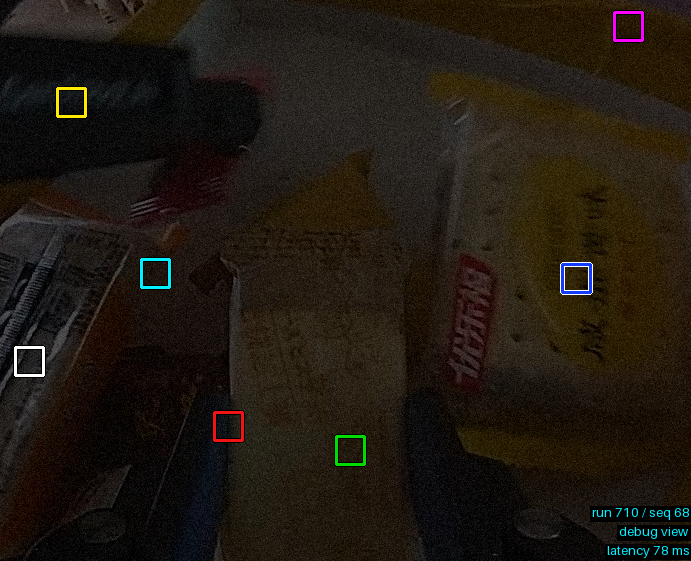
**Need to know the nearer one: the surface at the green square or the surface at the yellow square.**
the surface at the yellow square

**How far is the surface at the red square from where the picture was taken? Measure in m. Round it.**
~0.11 m

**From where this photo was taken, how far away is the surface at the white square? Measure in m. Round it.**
~0.15 m

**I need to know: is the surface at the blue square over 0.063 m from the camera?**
yes

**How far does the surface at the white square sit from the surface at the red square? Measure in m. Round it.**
~0.07 m

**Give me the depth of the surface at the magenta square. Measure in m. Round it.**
~0.18 m

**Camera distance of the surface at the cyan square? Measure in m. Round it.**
~0.17 m

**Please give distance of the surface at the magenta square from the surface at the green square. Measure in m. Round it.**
~0.16 m

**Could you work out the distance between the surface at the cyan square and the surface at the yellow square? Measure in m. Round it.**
~0.09 m

